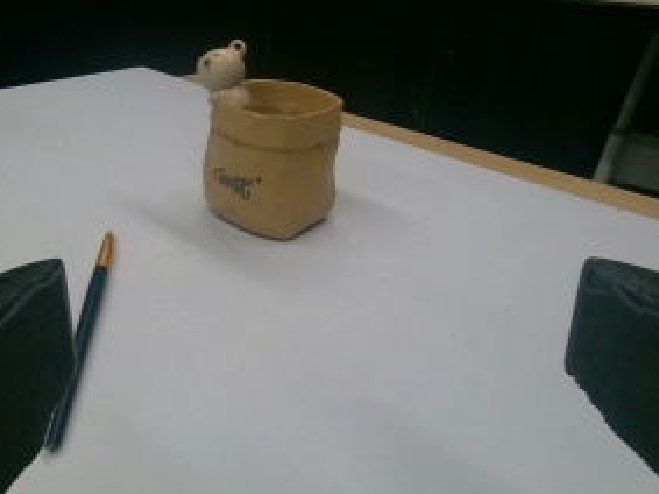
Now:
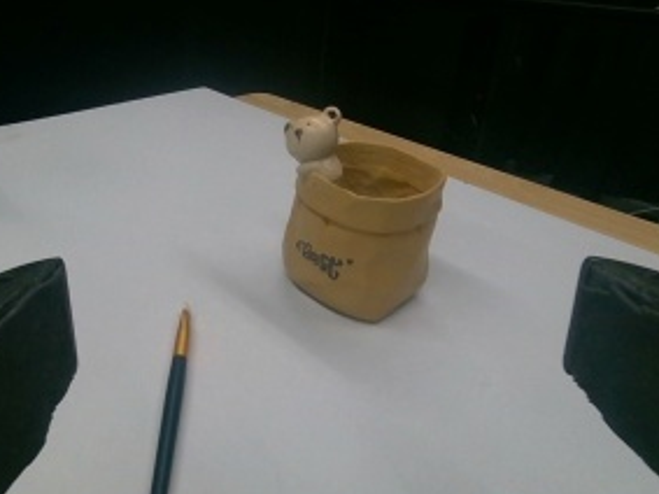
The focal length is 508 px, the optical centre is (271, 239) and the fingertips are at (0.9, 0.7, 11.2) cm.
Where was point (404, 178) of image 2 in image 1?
[310, 110]
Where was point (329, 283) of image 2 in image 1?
[242, 204]
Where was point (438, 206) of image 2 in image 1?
[338, 127]
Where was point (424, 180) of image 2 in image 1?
[327, 109]
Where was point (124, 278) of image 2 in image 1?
[54, 215]
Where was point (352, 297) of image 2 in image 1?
[264, 215]
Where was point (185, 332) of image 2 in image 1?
[107, 249]
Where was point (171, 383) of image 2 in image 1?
[91, 288]
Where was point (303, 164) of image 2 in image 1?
[213, 93]
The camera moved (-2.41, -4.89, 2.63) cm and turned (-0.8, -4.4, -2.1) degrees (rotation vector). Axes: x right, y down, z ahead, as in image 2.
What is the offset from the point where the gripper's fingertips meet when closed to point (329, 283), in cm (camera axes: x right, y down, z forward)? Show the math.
Same point in image 1: (242, 204)
Lens distortion: small
Corrected for the turn = (242, 204) rotated by (0.8, 4.4, 2.1) degrees = (282, 197)
Disparity in y = 197 - 283 = -86 px
Pixels from centre = 197 - 239 = -42 px
Depth = (focal length · move down - pixels from centre · move ahead) / disparity = (508 · (-4.89) - (-42) · 2.63) / (-86) = (-2484.12 - (-110.46)) / (-86) = -2373.66 / (-86) = 27.6 cm
Right of the camera = (x - centre x) · depth / focal length = (329 - 271) · 27.6 / 508 = 3.2 cm
Down from the camera = (y - centre y) · depth / focal length = (283 - 239) · 27.6 / 508 = 2.4 cm
From the fingertips = (right, down, depth) - fingertips = (3.2, 2.4, 27.6) - (0.9, 0.7, 11.2) = (2.3, 1.7, 16.4) cm
Between the fingers? no
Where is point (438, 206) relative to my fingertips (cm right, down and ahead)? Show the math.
Same point in image 1: (338, 127)
Lens distortion: small
Corrected for the turn = (338, 127) rotated by (0.8, 4.4, 2.1) degrees = (383, 121)
Disparity in y = 121 - 206 = -85 px
Pixels from centre = 121 - 239 = -118 px
Depth = (focal length · move down - pixels from centre · move ahead) / disparity = (508 · (-4.89) - (-118) · 2.63) / (-85) = (-2484.12 - (-310.34)) / (-85) = -2173.78 / (-85) = 25.6 cm
Right of the camera = (x - centre x) · depth / focal length = (438 - 271) · 25.6 / 508 = 8.4 cm
Down from the camera = (y - centre y) · depth / focal length = (206 - 239) · 25.6 / 508 = -1.7 cm
From the fingertips = (right, down, depth) - fingertips = (8.4, -1.7, 25.6) - (0.9, 0.7, 11.2) = (7.5, -2.4, 14.4) cm
Between the fingers? no
